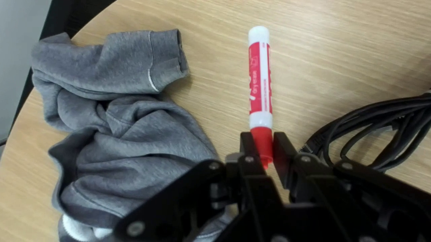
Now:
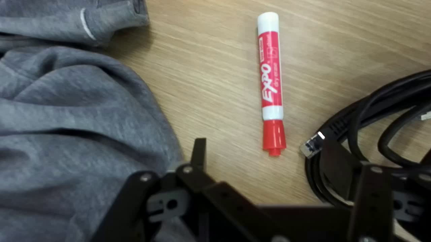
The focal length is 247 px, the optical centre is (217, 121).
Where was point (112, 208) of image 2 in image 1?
on the gripper
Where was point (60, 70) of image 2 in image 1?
[144, 118]
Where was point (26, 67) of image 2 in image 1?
[124, 117]
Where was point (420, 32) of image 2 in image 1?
[380, 66]
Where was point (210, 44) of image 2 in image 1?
[231, 82]
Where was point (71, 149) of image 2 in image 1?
[158, 165]
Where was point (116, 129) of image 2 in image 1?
[181, 152]
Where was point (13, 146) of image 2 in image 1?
[128, 165]
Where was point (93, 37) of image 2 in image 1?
[157, 90]
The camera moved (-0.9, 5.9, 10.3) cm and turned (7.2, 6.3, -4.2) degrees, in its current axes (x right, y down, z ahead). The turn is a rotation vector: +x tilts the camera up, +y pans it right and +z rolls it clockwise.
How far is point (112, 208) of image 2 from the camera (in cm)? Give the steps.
Same point in image 1: it moves with the camera, so can't triangulate
Depth by eye ≈ 9.2 cm
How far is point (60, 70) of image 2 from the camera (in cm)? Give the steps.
Same point in image 1: (144, 118)
Lens distortion: small
Corrected for the turn = (144, 118) rotated by (-7.2, -6.3, 4.2) degrees = (112, 143)
Parallax in y = 143 - 70 = 73 px
Pixels from centre = 143 - 121 = 22 px
Depth = (focal length * move down - pixels from centre * move ahead) / parallax = (247 * 5.9 - 22 * 10.3) / 73 = (1457.3 - 226.6) / 73 = 1230.7 / 73 = 16.9 cm
